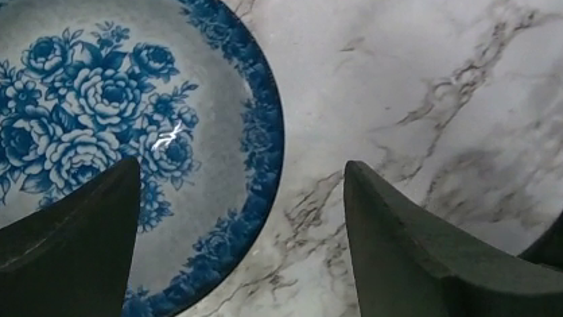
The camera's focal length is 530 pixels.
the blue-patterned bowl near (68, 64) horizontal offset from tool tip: 6.3 cm left
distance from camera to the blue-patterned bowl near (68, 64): 18.5 cm
